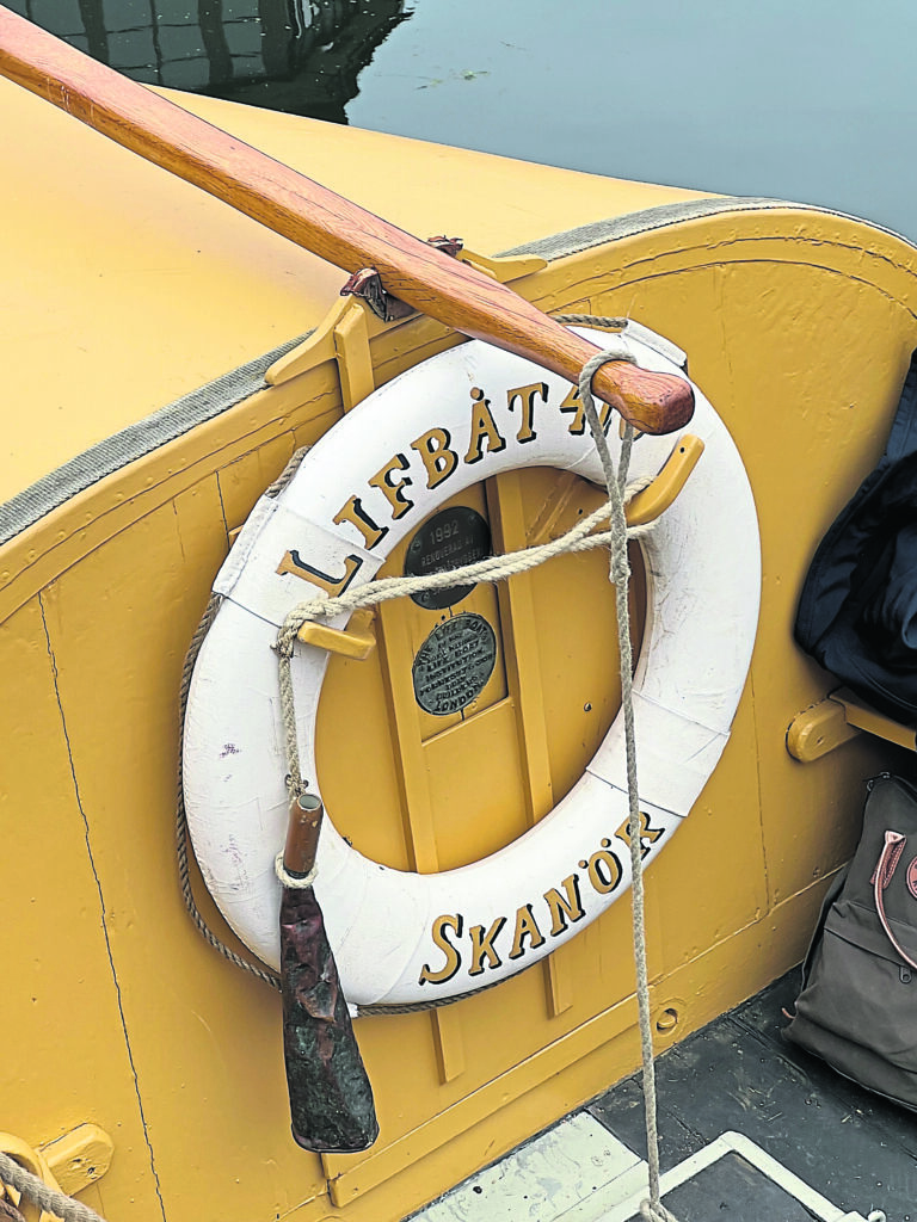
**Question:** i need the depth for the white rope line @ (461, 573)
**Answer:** 1.94 m.

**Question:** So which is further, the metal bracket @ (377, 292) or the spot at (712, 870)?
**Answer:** The spot at (712, 870).

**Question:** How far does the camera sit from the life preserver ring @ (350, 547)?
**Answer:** 1.92 m.

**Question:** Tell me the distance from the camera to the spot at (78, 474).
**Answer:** 1.84 m.

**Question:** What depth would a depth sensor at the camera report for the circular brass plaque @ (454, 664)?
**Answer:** 2.15 m.

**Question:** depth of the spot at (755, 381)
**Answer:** 2.32 m.

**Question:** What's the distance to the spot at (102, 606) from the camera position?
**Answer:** 1.87 m.

